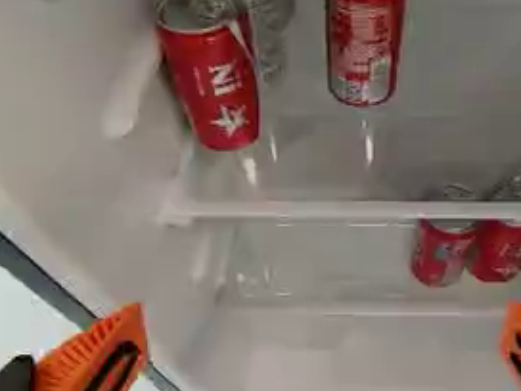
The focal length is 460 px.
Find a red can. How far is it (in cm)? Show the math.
Pixel: (366, 33)
Opposite edges: (326, 25), (403, 25)
Span in pixels = 403 − 326 = 77 px
Physical span ≈ 5.3 cm
Distance = focal length × physical span ÷ span in pixels = 460 × 5.3 ÷ 77 = 31.7 cm
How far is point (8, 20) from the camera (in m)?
0.173
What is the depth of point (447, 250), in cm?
40.5
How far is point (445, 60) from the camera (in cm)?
51.0
